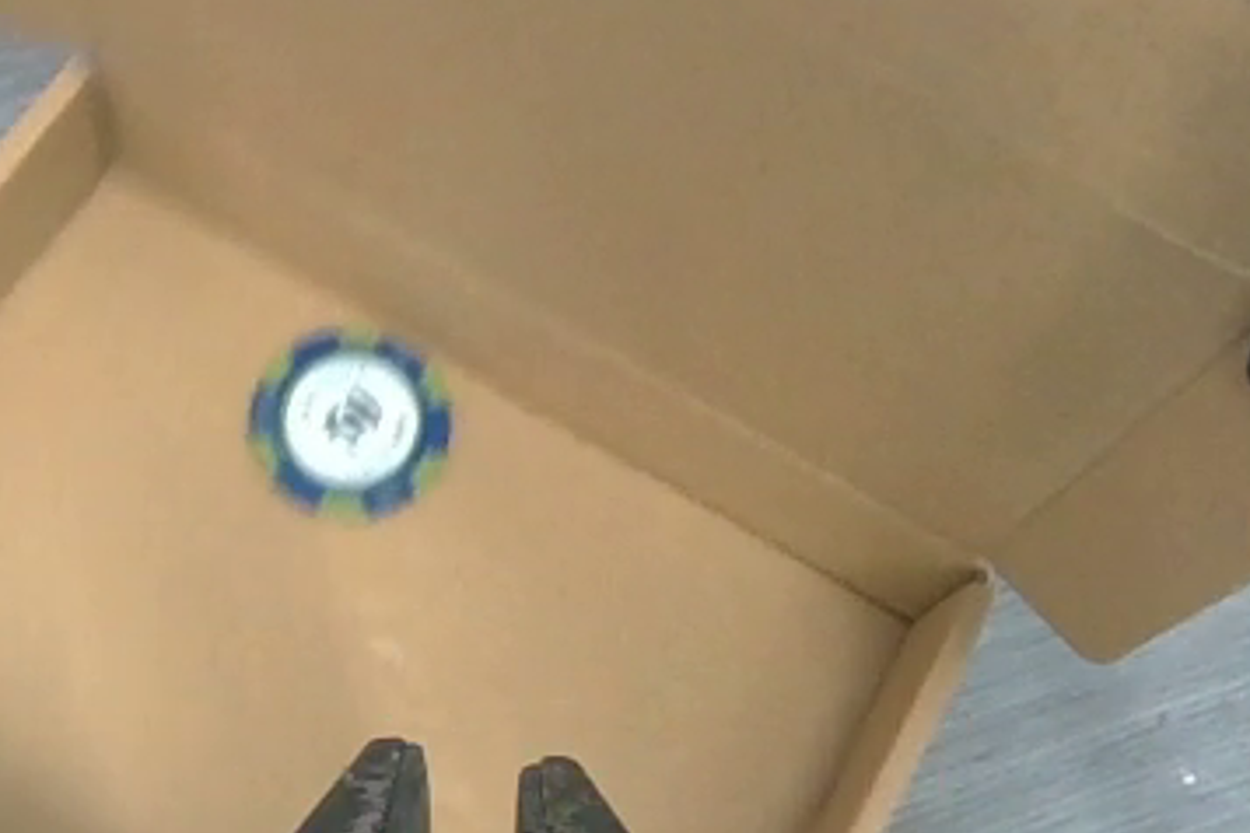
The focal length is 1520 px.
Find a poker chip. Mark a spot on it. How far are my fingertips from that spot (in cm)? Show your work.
Where the fingertips would meet: pixel (464, 793), depth ~ 14.9 cm
Poker chip: pixel (351, 400), depth ~ 30.4 cm
Forward = object depth - fingertip depth = 30.4 - 14.9 = 15.5 cm
Right of the fingertips ~ -2.5 cm
Down from the fingertips ~ -6.0 cm
Total distance = sqrt(forward**2 + right**2 + down**2) = sqrt(15.5**2 + (-2.5)**2 + (-6.0)**2) = 16.8 cm
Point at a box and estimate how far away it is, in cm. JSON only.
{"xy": [814, 103], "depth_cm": 19.7}
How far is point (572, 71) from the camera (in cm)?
21.8
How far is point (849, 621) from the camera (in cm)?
30.3
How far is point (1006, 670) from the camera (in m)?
0.304
